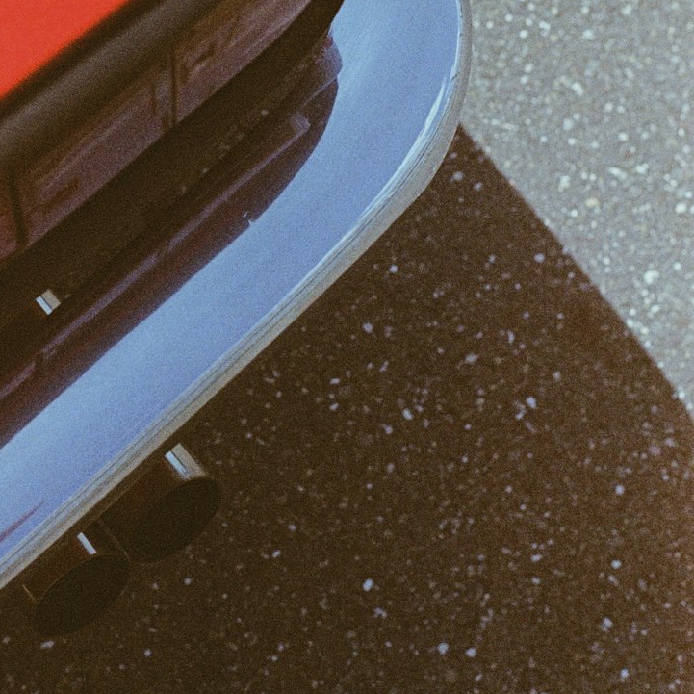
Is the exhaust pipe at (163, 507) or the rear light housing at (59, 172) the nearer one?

The rear light housing.

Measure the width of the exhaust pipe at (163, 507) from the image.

About 5.5 cm.

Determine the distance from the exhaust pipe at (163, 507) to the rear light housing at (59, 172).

About 36.3 cm.

